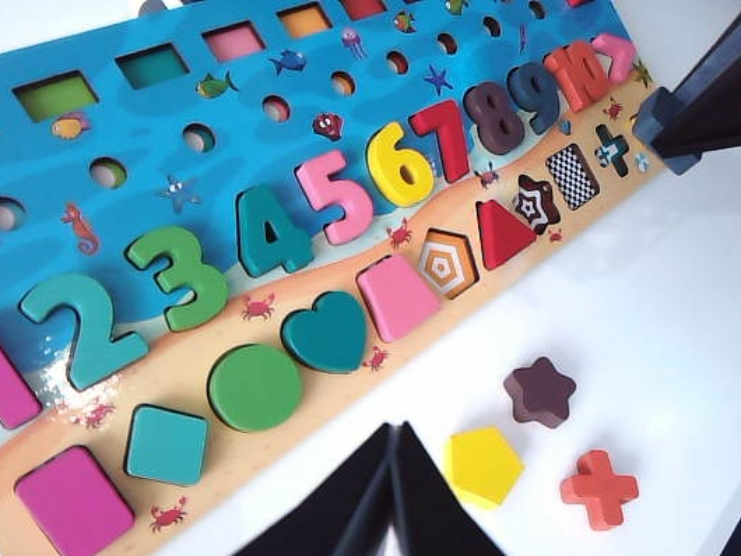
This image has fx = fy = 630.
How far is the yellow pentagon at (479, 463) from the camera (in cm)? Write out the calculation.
Actual size ≈ 3.5 cm
Opposite edges: (458, 433), (504, 499)
Apparent size = √((504 - 458)² + (499 - 433)²) = 80 px
Depth = focal length × actual size / apparent size = 630 × 3.5 / 80 = 27.6 cm
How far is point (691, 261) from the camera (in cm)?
42.0
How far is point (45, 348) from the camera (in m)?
0.21
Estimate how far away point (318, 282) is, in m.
0.27
